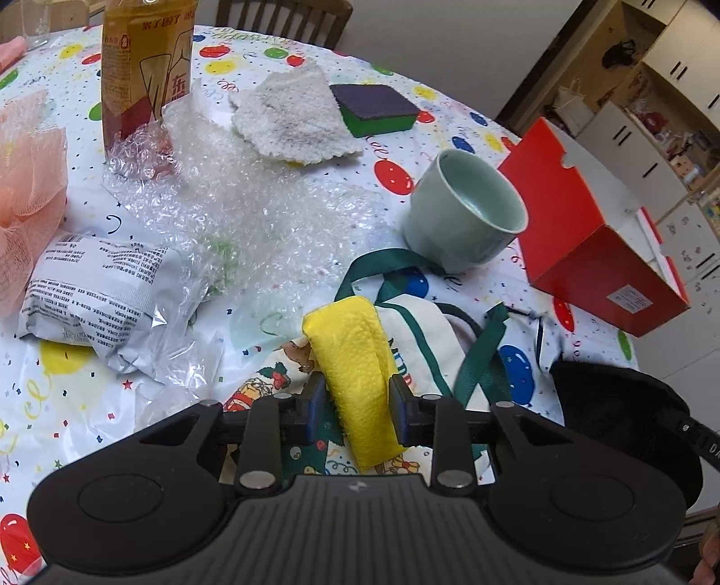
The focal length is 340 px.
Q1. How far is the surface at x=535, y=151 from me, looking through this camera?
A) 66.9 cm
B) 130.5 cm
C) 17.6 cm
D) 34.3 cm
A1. D)

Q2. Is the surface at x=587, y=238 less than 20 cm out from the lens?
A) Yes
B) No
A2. B)

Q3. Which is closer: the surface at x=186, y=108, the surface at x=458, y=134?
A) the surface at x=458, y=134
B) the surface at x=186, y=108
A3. B)

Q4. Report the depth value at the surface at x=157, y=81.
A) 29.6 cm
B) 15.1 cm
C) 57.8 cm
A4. B)

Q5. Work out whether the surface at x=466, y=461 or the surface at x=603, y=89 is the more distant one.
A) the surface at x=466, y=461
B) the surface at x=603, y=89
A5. B)

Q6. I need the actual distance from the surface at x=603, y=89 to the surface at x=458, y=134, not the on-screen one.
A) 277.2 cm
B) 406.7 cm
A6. A)

